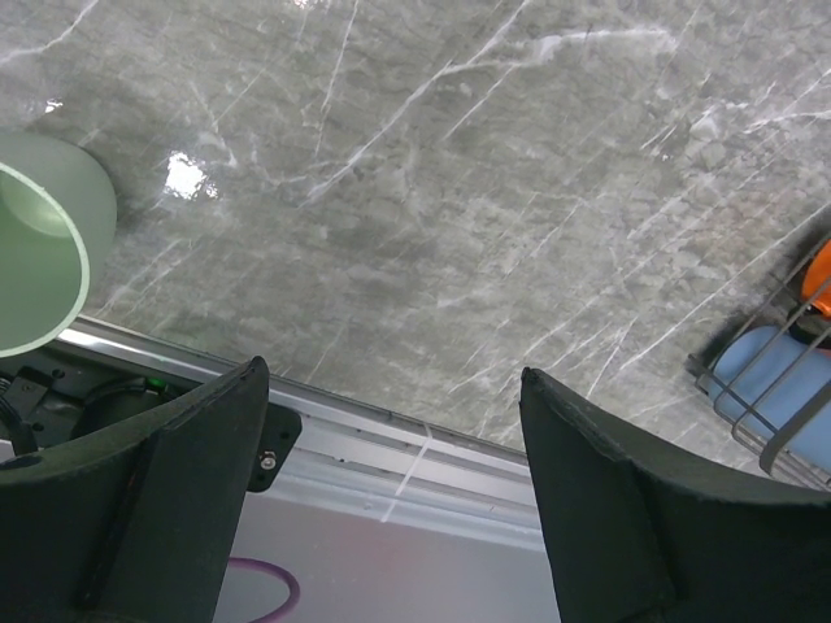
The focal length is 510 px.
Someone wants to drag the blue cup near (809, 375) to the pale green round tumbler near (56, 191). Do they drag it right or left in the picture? left
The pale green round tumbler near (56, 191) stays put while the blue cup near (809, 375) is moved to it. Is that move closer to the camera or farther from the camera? closer
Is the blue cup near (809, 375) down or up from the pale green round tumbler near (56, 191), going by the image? down
